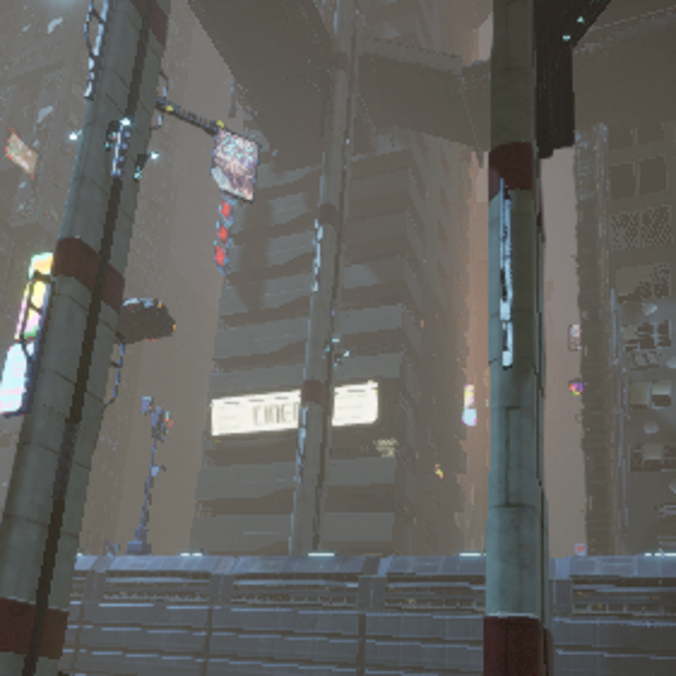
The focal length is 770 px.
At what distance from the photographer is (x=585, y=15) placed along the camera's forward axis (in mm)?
18246

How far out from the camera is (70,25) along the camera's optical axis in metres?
71.7

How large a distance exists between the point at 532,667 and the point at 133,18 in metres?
20.4

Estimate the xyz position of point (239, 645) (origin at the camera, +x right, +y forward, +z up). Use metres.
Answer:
(-3.59, 26.12, -11.17)

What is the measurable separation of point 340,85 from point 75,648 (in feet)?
96.5

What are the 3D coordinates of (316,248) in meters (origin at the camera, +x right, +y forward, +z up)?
(-1.18, 36.75, 3.78)

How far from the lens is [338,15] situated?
43178 mm

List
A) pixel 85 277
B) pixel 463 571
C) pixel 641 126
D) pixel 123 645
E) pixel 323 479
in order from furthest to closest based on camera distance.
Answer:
pixel 641 126, pixel 323 479, pixel 123 645, pixel 463 571, pixel 85 277

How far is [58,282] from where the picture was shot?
1882 centimetres

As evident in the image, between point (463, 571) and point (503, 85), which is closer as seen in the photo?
point (503, 85)

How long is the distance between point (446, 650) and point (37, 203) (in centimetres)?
4960

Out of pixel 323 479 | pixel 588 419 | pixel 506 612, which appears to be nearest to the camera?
pixel 506 612

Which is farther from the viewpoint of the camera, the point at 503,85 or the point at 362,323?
the point at 362,323

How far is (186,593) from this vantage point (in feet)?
93.1

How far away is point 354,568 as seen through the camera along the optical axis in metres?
26.7

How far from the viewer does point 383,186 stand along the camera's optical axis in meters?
48.7

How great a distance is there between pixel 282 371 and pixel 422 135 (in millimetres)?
18457

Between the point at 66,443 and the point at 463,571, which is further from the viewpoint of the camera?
the point at 463,571

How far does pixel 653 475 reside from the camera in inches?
1377

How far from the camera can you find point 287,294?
156ft

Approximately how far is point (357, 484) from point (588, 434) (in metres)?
11.6

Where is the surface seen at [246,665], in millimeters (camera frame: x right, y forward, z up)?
(-3279, 25686, -11703)

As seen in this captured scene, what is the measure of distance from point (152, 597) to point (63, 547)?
1291cm
